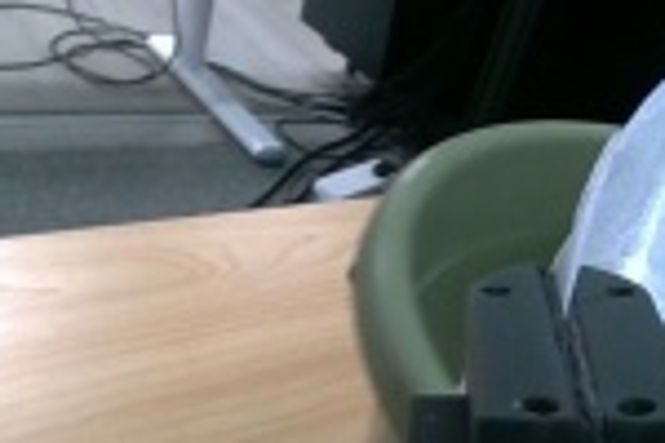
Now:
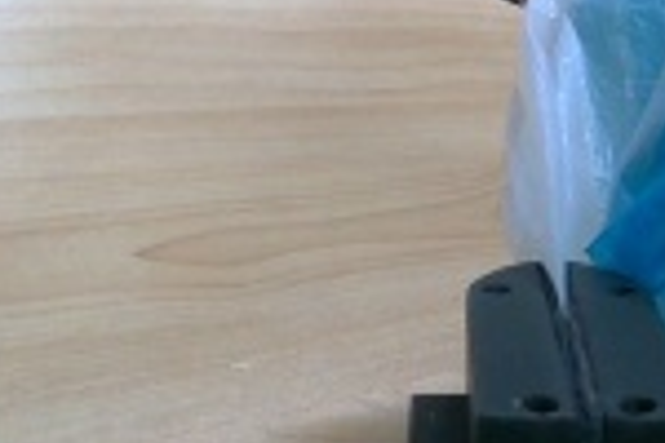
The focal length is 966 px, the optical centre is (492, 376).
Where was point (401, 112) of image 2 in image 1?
[303, 429]
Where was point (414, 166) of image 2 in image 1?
out of view
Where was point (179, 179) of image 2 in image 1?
out of view
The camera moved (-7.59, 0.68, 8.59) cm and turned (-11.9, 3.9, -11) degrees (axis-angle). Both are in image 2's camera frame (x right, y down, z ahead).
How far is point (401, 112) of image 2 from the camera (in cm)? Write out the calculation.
Same point in image 1: (303, 429)
Lens distortion: small
With the camera's turn undone = (303, 429) rotated by (11.9, -3.9, 11) degrees = (243, 183)
Disparity in x = 243 - 401 = -158 px
Pixels from centre = 243 - 492 = -249 px
Depth = (focal length × move right - pixels from centre × move ahead) / disparity = (966 × (-7.59) - (-249) × 8.59) / (-158) = (-7331.94 - (-2138.91)) / (-158) = -5193.03 / (-158) = 32.9 cm
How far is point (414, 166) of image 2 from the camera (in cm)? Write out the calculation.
Same point in image 1: out of view, so can't triangulate
Depth by eye ≈ 31.5 cm
